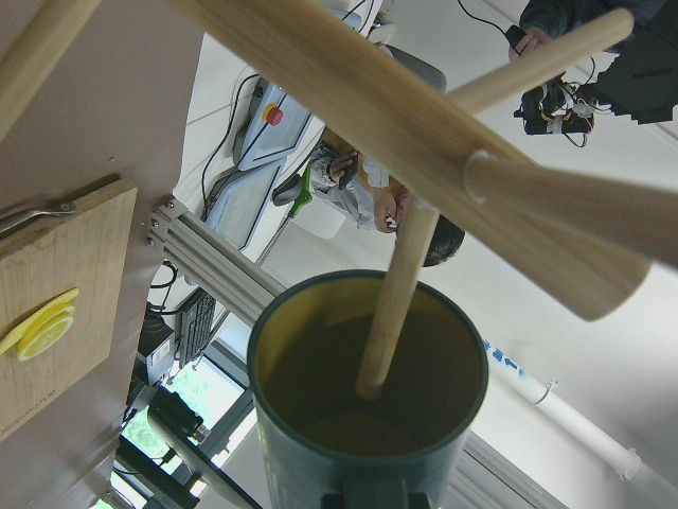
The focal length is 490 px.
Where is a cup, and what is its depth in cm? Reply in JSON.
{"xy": [404, 442], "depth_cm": 20.5}
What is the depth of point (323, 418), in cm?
21.6
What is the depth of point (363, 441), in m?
0.21
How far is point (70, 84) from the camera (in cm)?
32.7
